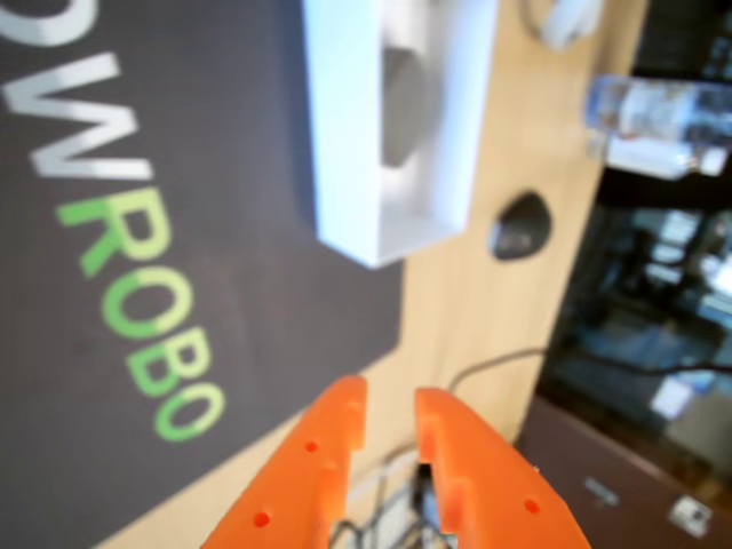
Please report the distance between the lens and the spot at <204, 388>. Around 9.8 cm.
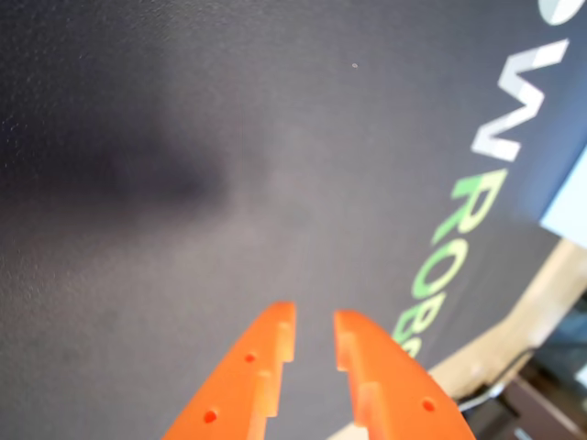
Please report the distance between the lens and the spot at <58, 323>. Around 11.9 cm.
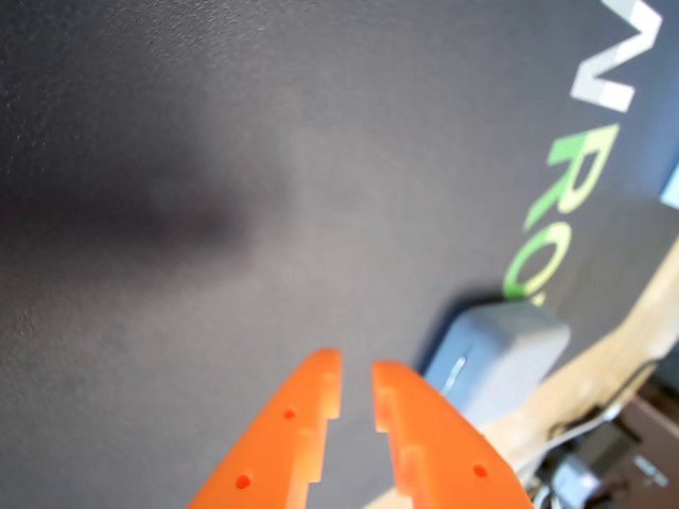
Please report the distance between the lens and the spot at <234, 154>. Around 10.8 cm.
